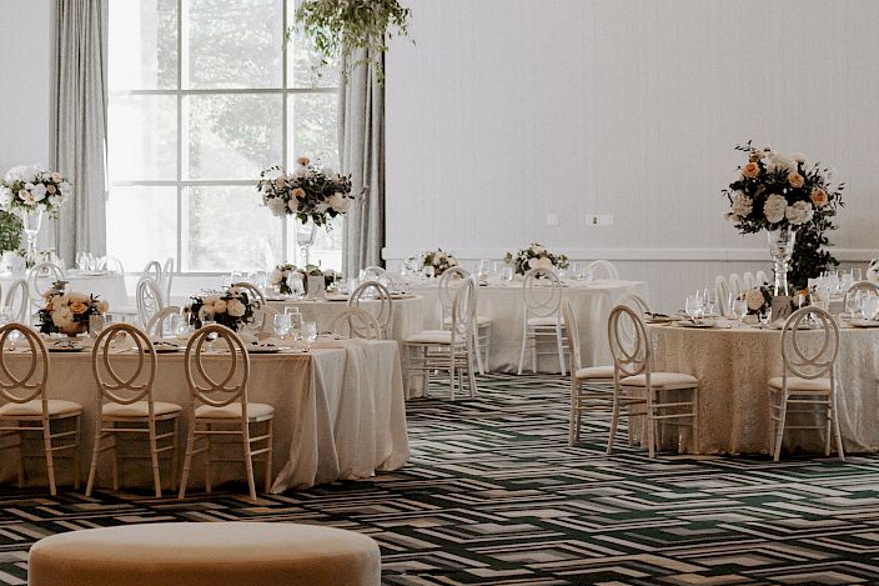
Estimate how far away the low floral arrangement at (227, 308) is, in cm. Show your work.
Edge pixels: (185, 308), (258, 312)
Real size ≈ 31.0 cm
Size in pixels = sqrt((258 - 185)^2 + (312 - 308)^2) = 73 px
Focal length ≈ 1970 px
Distance = focal length * real size / size in pixels = 1970 * 31.0 / 73 = 836.6 cm
